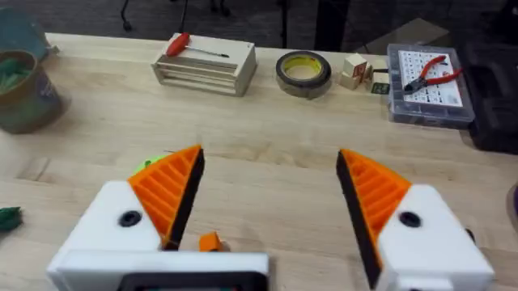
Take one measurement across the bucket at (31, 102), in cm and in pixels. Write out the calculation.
Real size ≈ 14.4 cm
Edges: (31, 53), (31, 131)
Size in pixels = 131 − 53 = 78 px
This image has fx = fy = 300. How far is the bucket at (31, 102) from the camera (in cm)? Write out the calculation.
Distance from the camera = focal length × real size / size in pixels = 300 × 14.4 / 78 = 55.4 cm
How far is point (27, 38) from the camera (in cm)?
65.9
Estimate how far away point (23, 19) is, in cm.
65.4
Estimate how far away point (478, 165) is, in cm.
47.3
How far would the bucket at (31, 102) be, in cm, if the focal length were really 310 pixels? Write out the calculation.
Distance from the camera = focal length × real size / size in pixels = 310 × 14.4 / 78 = 57.2 cm
